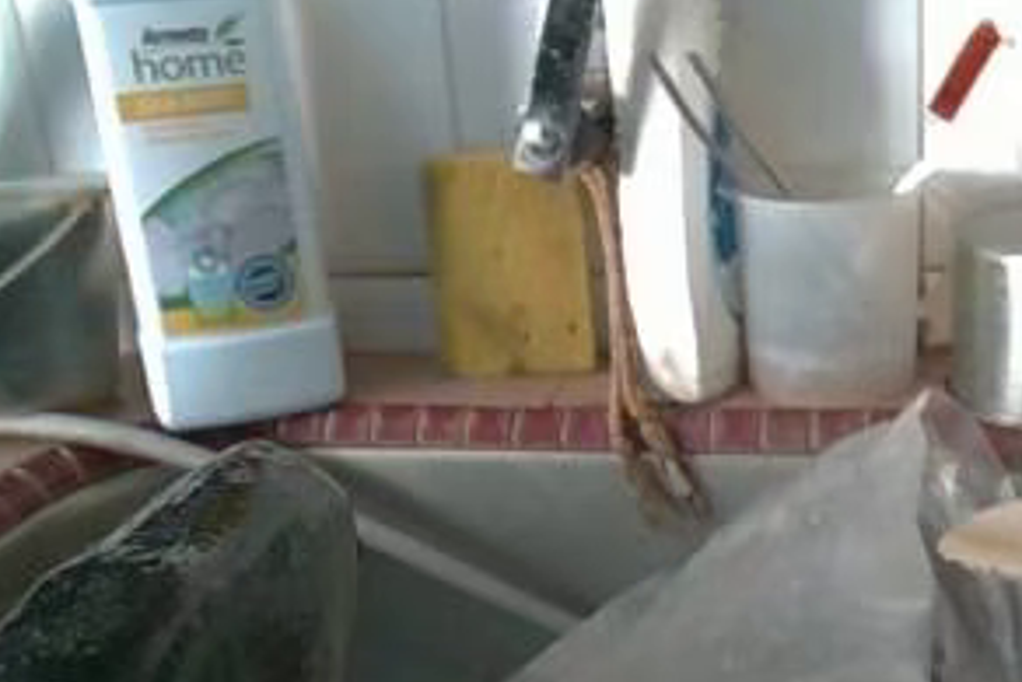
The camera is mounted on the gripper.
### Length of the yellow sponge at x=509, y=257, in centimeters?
8.7 centimeters

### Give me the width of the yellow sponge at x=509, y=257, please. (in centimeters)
6.2 centimeters

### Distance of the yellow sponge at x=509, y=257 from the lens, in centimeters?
56.6 centimeters

